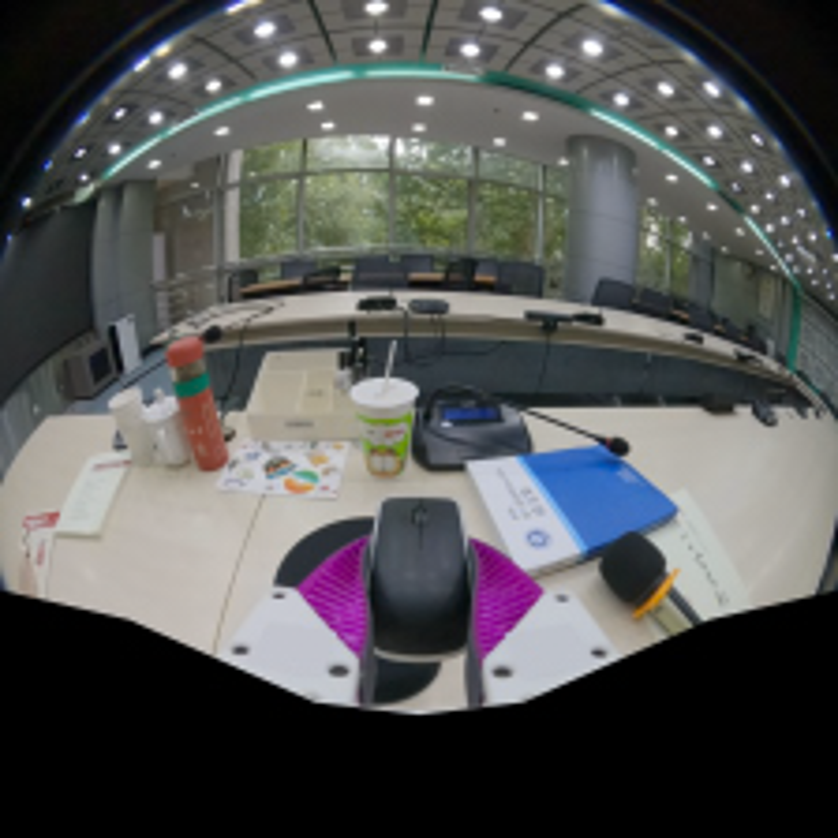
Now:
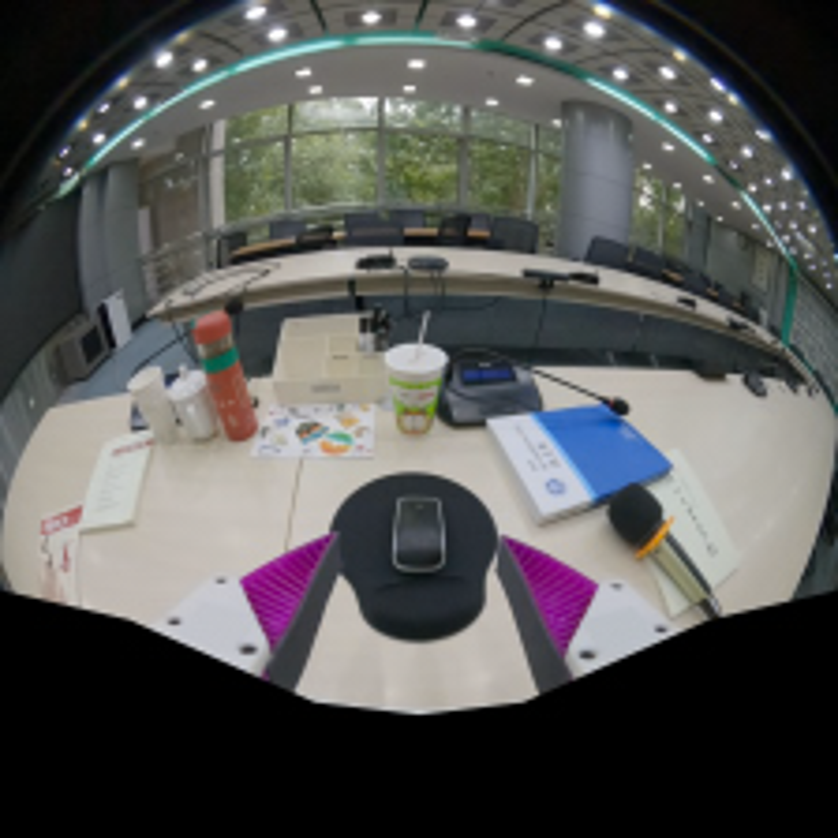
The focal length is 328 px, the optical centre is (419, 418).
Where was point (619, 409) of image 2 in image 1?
[617, 449]
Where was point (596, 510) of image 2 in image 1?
[586, 565]
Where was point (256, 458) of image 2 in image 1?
[221, 489]
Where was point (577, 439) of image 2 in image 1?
[569, 484]
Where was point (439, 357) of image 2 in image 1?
[409, 391]
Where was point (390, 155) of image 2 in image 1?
[405, 199]
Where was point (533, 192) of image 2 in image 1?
[541, 236]
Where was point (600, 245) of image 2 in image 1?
[607, 286]
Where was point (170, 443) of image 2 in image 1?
[145, 465]
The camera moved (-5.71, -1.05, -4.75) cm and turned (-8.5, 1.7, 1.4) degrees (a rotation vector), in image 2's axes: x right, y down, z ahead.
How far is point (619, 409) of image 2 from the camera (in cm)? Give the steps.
Match in image 1: (617, 449)
Lens distortion: too large to triangulate
Depth ≈ 53.7 cm
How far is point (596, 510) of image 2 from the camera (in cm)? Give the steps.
Match in image 1: (586, 565)
Lens distortion: too large to triangulate
Depth ≈ 41.9 cm
